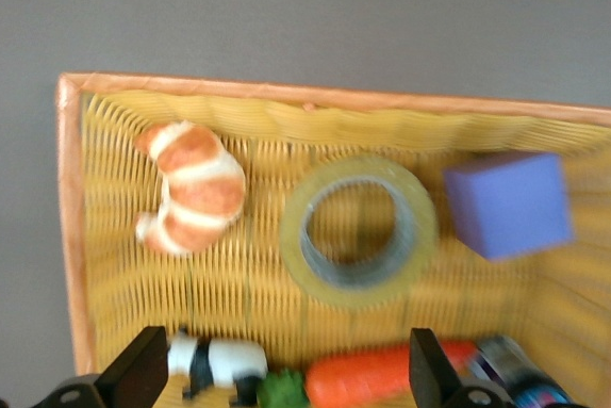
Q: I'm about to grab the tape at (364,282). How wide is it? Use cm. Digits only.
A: 11.0
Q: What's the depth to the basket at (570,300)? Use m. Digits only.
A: 0.325
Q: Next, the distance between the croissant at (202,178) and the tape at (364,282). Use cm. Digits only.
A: 14.0
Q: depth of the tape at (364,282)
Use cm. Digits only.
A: 30.9
